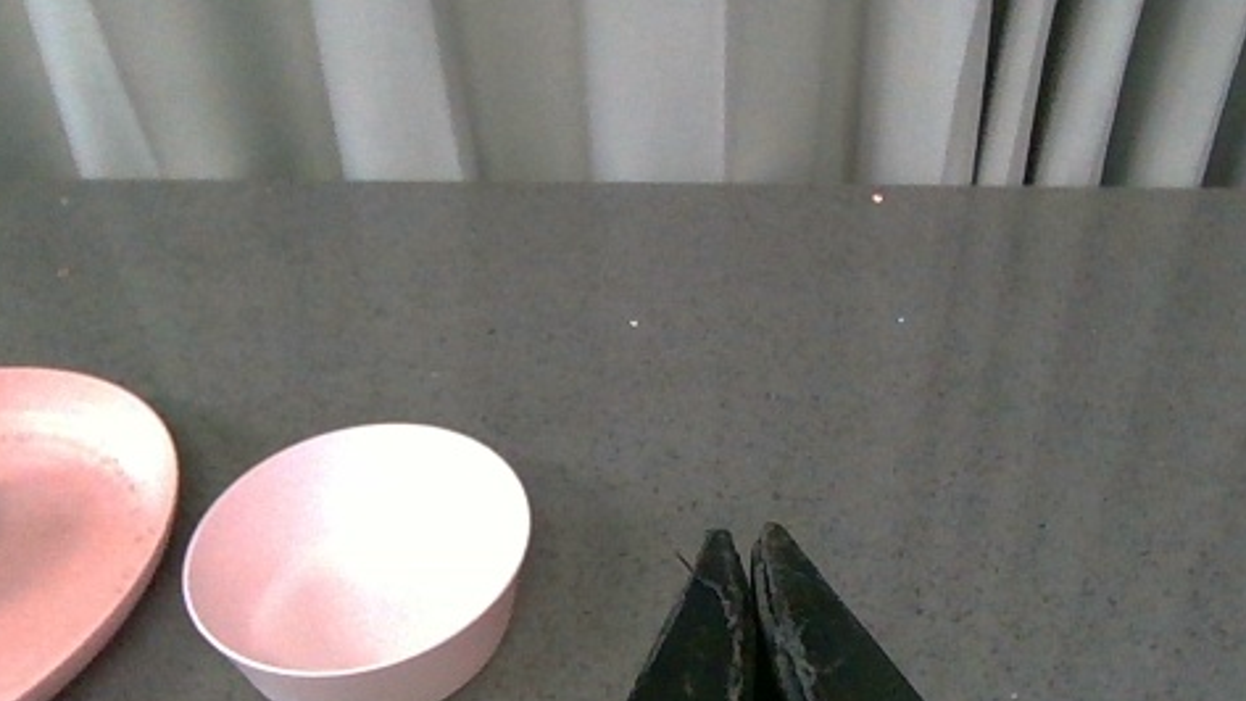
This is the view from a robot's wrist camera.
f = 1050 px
how wide would u say the bowl at (354, 570) is
Answer in a sentence. -> In reality, the bowl at (354, 570) is 119 mm wide.
Depth reading at the bowl at (354, 570)? Answer in a sentence. -> From the viewpoint of this photo, the bowl at (354, 570) is 412 mm away.
